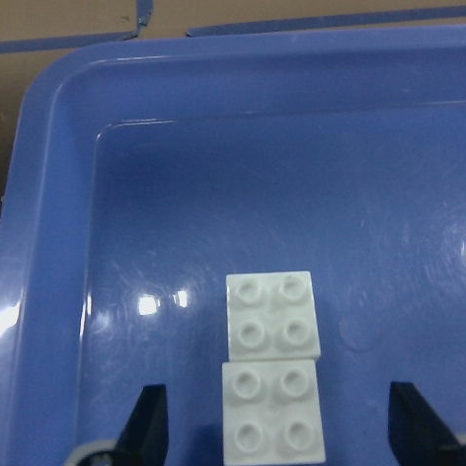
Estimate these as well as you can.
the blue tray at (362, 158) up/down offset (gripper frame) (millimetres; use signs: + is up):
88
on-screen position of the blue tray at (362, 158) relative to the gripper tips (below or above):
above
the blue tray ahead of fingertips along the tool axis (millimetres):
73
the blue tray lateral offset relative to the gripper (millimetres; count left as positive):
-46
